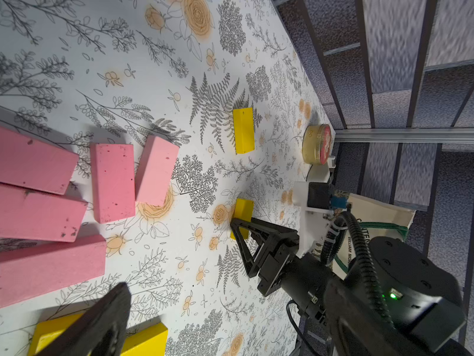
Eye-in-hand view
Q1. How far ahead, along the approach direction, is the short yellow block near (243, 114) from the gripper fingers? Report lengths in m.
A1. 0.224 m

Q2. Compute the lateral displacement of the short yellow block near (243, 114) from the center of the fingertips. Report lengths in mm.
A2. 26 mm right

